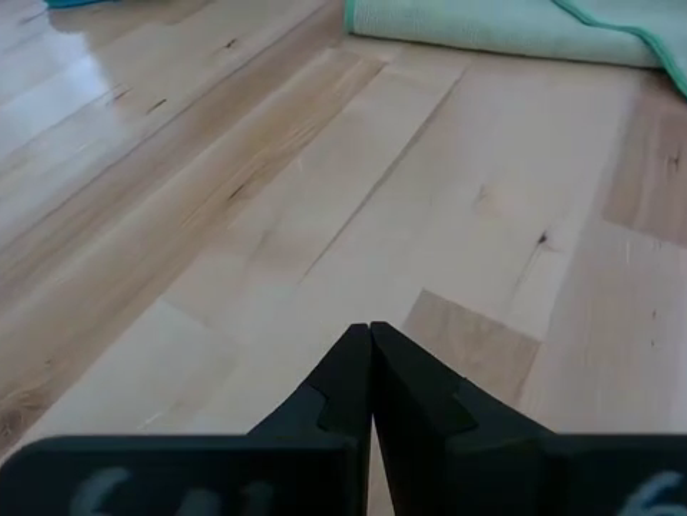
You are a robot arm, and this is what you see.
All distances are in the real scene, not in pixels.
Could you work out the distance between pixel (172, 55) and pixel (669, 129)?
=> 29.3 cm.
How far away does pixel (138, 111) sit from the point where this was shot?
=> 25.5 cm.
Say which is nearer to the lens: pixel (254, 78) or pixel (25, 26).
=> Pixel (254, 78).
